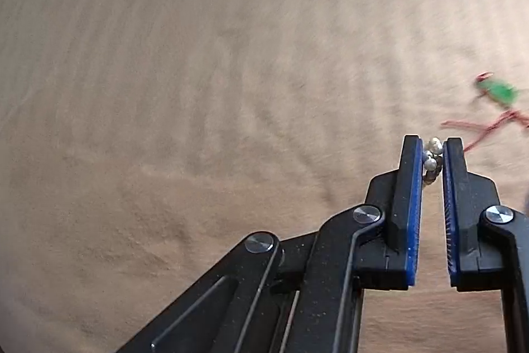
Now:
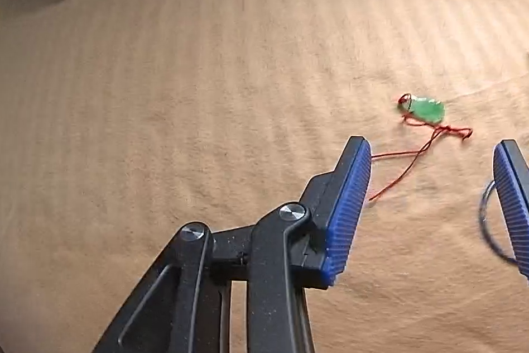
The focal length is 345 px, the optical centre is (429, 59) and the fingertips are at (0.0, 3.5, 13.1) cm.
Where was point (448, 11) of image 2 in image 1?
out of view
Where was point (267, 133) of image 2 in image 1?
[350, 76]
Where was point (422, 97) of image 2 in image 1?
[499, 80]
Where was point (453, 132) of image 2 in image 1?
[517, 120]
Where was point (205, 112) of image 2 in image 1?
[287, 41]
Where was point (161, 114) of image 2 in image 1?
[237, 31]
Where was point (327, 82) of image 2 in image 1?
[416, 44]
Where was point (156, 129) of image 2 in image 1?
[228, 45]
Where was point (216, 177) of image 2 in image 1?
[286, 108]
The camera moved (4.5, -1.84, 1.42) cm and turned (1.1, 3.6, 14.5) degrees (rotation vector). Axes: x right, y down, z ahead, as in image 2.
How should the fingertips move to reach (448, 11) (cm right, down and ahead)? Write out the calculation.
In image 1: out of view, so can't triangulate
Depth by eye ≈ 31.3 cm
Right of the camera = (x - centre x) * depth / focal length = (448 - 429) * 31.3 / 345 = 1.7 cm
Down from the camera = (y - centre y) * depth / focal length = (11 - 59) * 31.3 / 345 = -4.4 cm
From the fingertips = (right, down, depth) - fingertips = (1.7, -4.4, 31.3) - (0.0, 3.5, 13.1) = (1.7, -7.9, 18.2) cm
Would the fingertips close on that exact spot? no
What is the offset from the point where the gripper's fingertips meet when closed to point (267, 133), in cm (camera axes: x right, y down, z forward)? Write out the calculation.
In image 1: (350, 76)
Lens distortion: too large to triangulate
Depth by eye ≈ 20.4 cm
Right of the camera ≈ -10.6 cm
Down from the camera ≈ 4.8 cm
From the fingertips = (right, down, depth) - fingertips = (-10.6, 4.8, 20.4) - (0.0, 3.5, 13.1) = (-10.6, 1.3, 7.3) cm
Would the fingertips close on that exact spot? no
